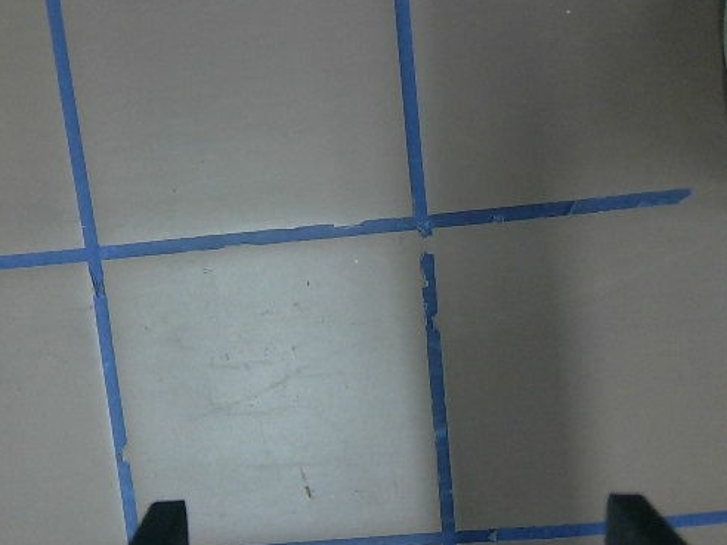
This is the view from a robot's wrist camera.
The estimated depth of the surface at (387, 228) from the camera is 47.6 cm.
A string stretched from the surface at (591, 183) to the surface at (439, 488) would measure 24.2 cm.
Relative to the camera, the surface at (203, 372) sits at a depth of 49.4 cm.
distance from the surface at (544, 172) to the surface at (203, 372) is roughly 27.9 cm
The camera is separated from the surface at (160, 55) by 46.0 cm.
